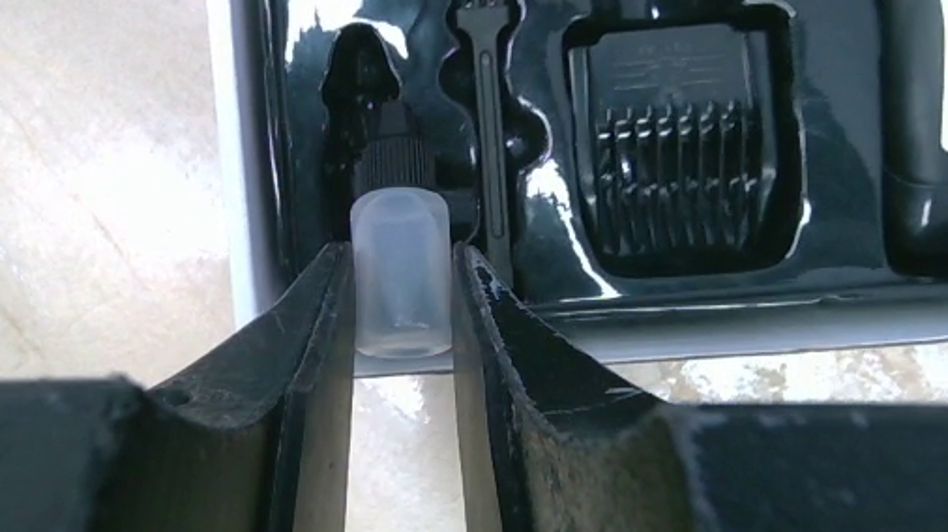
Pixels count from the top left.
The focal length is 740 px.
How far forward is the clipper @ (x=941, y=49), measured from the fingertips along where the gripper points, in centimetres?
4.7 centimetres
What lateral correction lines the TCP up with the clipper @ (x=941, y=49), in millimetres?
123 millimetres to the right
